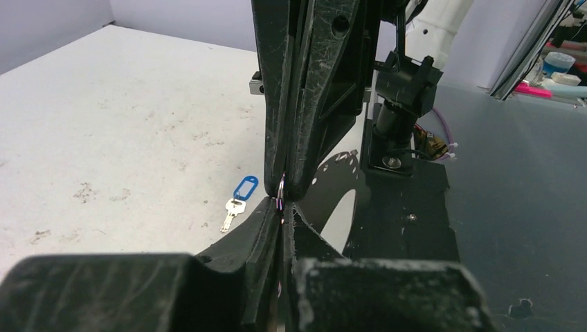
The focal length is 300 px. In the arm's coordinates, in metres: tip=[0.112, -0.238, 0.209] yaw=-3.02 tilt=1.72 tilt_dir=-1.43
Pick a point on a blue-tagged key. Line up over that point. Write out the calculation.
Blue-tagged key: at (249, 182)
Going straight down, the gripper lands at: (281, 203)
Error right in the picture ≈ -0.038 m
Error up in the picture ≈ 0.203 m
Picture right, in the arm's axes = (cos(yaw), sin(yaw)) = (cos(-3.02), sin(-3.02)) = (-0.993, -0.121)
Picture up, in the arm's axes = (-sin(yaw), cos(yaw)) = (0.121, -0.993)
Move = error right * picture right + error up * picture up = -0.038 * (-0.993, -0.121) + 0.203 * (0.121, -0.993) = (0.062, -0.197) m
Target = tip + move = (0.112, -0.238) + (0.062, -0.197) = (0.174, -0.435) m
Length of the move = sqrt(0.062^2 + (-0.197)^2) = 0.207 m
Already lined up (within 0.02 m)? 0.207 >= 0.02, so no
